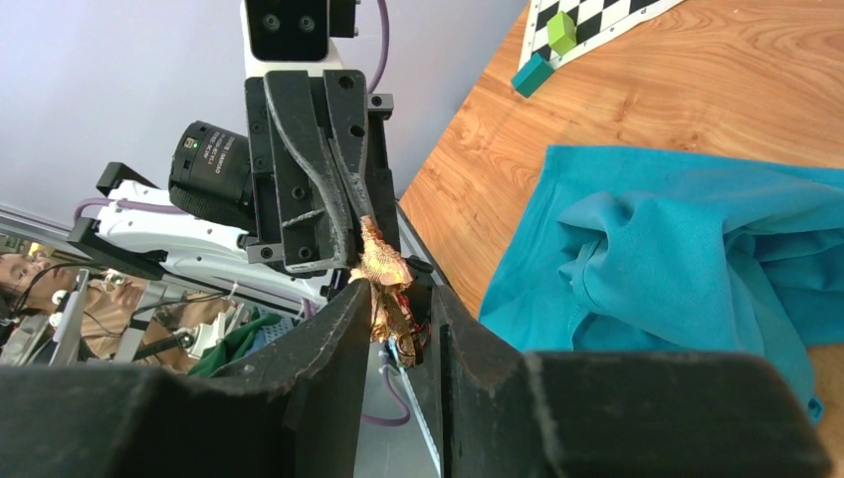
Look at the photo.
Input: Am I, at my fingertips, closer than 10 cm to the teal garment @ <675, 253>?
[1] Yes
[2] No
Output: [2]
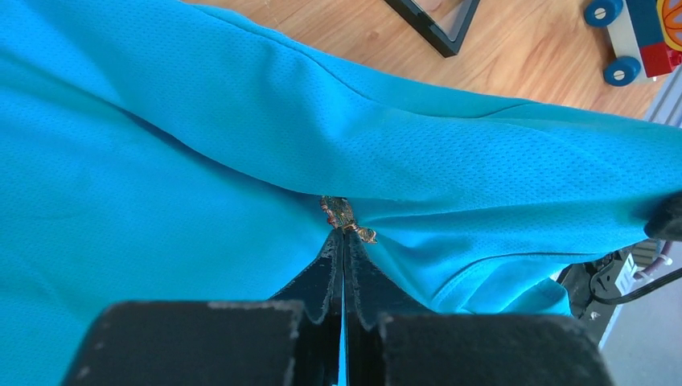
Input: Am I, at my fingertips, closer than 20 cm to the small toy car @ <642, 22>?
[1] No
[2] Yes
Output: [1]
